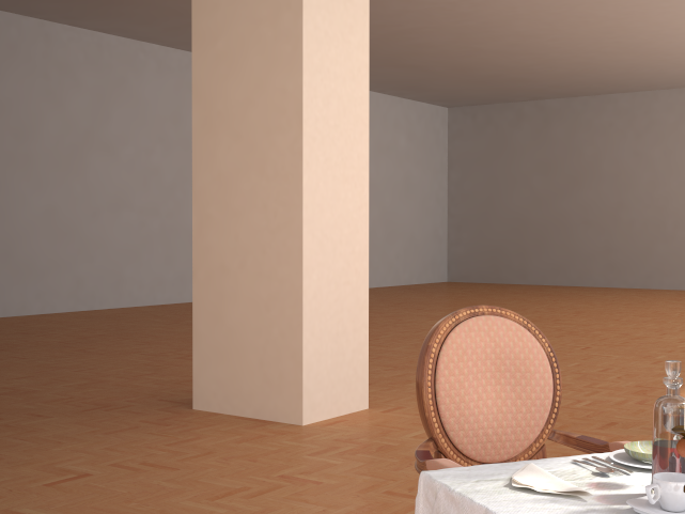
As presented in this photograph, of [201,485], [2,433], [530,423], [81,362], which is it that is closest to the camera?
[530,423]

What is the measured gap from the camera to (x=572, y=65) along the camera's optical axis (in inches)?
635

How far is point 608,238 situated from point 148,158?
9.85 m

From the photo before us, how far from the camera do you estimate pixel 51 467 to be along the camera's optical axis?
455 cm

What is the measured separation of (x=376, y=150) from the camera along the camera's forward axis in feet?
63.7

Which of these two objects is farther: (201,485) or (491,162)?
(491,162)

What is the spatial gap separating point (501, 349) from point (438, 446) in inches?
11.1

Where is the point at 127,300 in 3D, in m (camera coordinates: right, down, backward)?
(-3.20, 0.65, -14.30)

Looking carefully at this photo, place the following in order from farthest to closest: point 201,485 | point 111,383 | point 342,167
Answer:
point 111,383
point 342,167
point 201,485

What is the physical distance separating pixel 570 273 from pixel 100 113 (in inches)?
418

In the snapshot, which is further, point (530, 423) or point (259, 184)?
point (259, 184)

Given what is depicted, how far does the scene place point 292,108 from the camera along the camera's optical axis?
5.49m

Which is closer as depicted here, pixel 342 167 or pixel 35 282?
pixel 342 167

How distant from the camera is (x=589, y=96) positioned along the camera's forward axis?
1965cm

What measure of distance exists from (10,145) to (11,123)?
0.97 feet

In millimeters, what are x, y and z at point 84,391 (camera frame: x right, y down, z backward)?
(-1798, 941, -6708)

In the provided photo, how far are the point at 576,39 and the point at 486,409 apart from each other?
12574 millimetres

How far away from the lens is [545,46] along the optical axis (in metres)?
14.5

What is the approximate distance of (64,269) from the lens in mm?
13389

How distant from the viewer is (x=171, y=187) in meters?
15.0

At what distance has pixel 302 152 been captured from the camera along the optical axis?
545 cm

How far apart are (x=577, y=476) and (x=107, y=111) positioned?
13083mm

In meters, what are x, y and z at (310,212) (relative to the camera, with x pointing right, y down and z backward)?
(-0.18, -0.26, -5.51)
